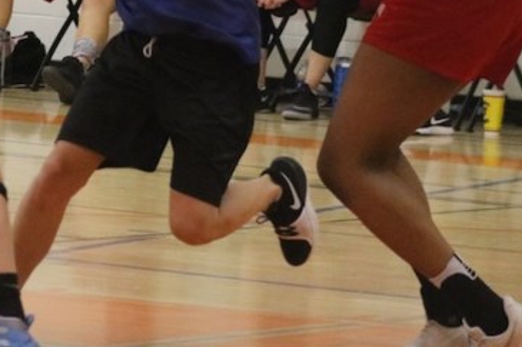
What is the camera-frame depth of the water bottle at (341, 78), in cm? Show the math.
Opposite edges: (347, 57), (333, 103)
Real span across the view: about 26.0 cm
Span in the image = sqrt((347 - 333)^2 + (103 - 57)^2) = 48 px
Focal length: about 3600 px
Depth = focal length * real span / span in the image = 3600 * 26.0 / 48 = 1950.0 cm
